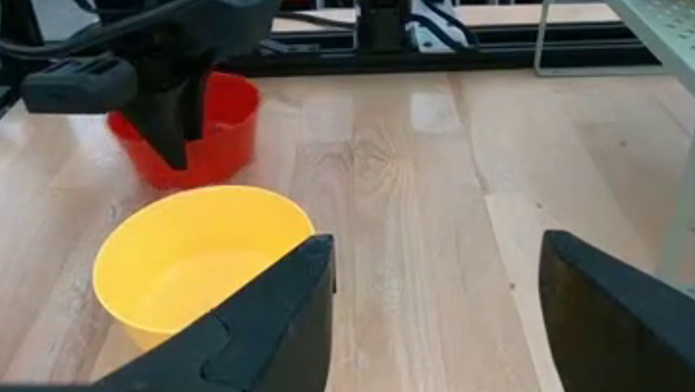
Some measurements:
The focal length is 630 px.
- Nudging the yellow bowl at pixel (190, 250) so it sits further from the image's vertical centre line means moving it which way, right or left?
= left
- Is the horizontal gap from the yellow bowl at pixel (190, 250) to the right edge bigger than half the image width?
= yes
